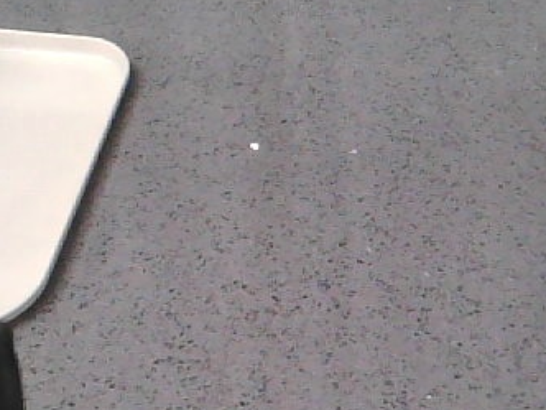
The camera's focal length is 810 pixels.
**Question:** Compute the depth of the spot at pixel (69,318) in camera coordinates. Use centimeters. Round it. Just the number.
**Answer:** 40

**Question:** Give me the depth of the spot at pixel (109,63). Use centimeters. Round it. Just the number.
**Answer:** 52

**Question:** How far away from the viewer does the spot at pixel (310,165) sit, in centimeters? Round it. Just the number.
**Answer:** 46

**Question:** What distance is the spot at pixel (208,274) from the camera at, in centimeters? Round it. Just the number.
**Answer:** 41

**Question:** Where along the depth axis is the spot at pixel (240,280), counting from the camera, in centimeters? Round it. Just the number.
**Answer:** 41

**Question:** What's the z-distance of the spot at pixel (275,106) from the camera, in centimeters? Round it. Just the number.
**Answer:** 50

